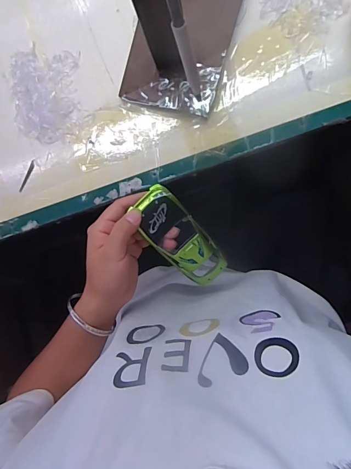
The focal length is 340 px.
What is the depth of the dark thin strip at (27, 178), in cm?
39.1
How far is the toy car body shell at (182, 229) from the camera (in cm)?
36.0
